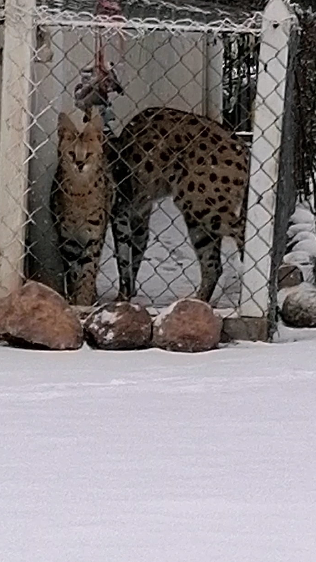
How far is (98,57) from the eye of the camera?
7.12 m

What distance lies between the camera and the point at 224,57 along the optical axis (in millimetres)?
10713

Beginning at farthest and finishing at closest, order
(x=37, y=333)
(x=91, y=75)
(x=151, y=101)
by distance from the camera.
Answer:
(x=151, y=101) > (x=91, y=75) > (x=37, y=333)

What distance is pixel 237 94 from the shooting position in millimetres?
9770

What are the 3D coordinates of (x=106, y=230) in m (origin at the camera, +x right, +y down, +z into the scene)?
(-0.21, -0.20, 6.31)

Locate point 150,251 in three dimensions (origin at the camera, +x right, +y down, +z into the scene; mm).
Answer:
(-38, -146, 7823)

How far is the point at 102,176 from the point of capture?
246 inches

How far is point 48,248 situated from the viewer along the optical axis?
6.24m

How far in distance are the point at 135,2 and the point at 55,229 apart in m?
1.02

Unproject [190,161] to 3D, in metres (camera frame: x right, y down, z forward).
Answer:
(0.13, -0.50, 6.47)

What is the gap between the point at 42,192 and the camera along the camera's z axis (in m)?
6.24

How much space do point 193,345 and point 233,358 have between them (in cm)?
21

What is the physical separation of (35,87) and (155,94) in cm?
510

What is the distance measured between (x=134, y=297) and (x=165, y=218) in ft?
7.56

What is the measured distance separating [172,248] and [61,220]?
6.03ft

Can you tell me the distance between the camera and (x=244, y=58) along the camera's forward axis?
8.89 meters

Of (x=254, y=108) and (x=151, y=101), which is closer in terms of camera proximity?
(x=254, y=108)

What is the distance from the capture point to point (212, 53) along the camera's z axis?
12.5m

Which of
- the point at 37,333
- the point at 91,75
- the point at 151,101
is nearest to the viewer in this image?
the point at 37,333

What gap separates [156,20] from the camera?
19.3 ft

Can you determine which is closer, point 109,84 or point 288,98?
point 288,98

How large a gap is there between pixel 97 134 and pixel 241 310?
3.03ft

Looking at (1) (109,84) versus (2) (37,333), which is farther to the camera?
(1) (109,84)
